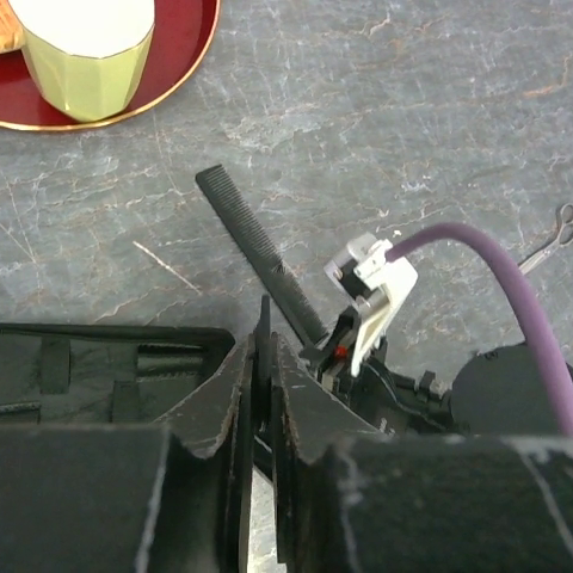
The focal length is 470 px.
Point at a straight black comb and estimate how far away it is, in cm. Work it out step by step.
Position in the image: (259, 257)
Edges: (206, 169), (318, 341)
Size in pixels = √((318 − 206)² + (341 − 169)²) = 205 px
Real size ≈ 18.2 cm
Depth = focal length × real size / size in pixels = 470 × 18.2 / 205 = 41.7 cm
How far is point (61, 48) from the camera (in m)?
0.266
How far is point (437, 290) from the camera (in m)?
0.477
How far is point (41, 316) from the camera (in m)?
0.347
